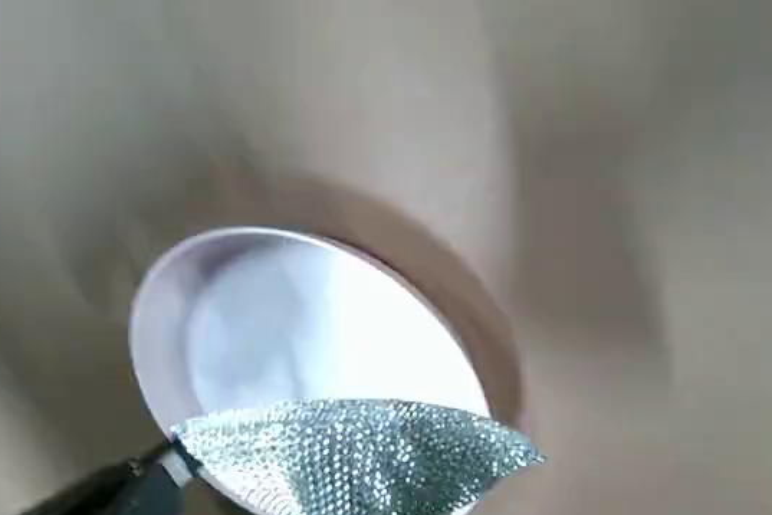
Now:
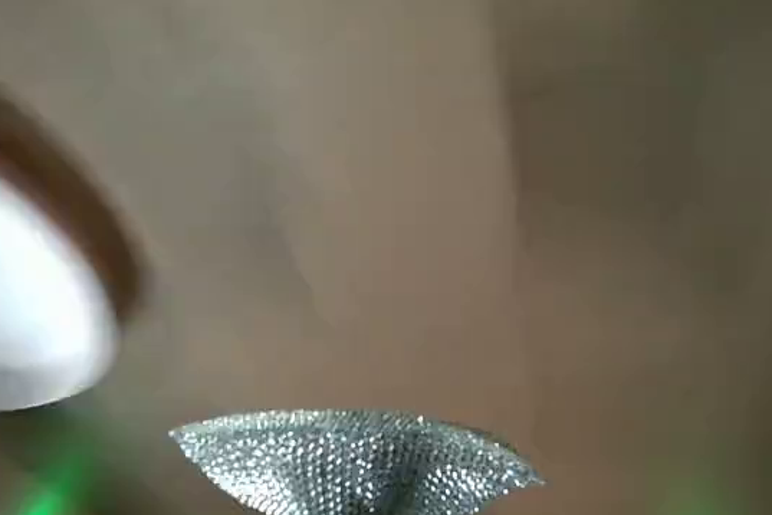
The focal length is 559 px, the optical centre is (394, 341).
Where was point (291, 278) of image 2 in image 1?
[704, 406]
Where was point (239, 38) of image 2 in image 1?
[760, 138]
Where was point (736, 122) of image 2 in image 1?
out of view
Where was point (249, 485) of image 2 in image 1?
moved
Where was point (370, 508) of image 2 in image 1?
moved
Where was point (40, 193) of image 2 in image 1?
[445, 313]
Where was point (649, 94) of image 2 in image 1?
out of view
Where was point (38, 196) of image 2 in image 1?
[441, 316]
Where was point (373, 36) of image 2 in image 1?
out of view
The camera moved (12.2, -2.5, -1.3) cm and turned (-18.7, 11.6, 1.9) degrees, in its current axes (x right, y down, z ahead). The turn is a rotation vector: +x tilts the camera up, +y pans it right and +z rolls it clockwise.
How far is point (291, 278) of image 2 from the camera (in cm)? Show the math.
Same point in image 1: (704, 406)
Lens distortion: small
Corrected for the turn = (704, 406) rotated by (18.7, -11.6, -1.9) degrees = (572, 215)
Disparity in x = 572 - 291 = 281 px
Pixels from centre = 572 - 394 = 178 px
Depth = (focal length · move right - pixels from centre · move ahead) / disparity = (559 · 12.2 - 178 · (-1.3)) / 281 = (6819.8 - (-231.4)) / 281 = 7051.2 / 281 = 25.1 cm
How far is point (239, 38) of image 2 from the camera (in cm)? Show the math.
Same point in image 1: (760, 138)
Lens distortion: small
Corrected for the turn = (760, 138) rotated by (18.7, -11.6, -1.9) degrees = (656, -78)
Disparity in x = 656 - 239 = 417 px
Pixels from centre = 656 - 394 = 262 px
Depth = (focal length · move right - pixels from centre · move ahead) / disparity = (559 · 12.2 - 262 · (-1.3)) / 417 = (6819.8 - (-340.6)) / 417 = 7160.4 / 417 = 17.2 cm
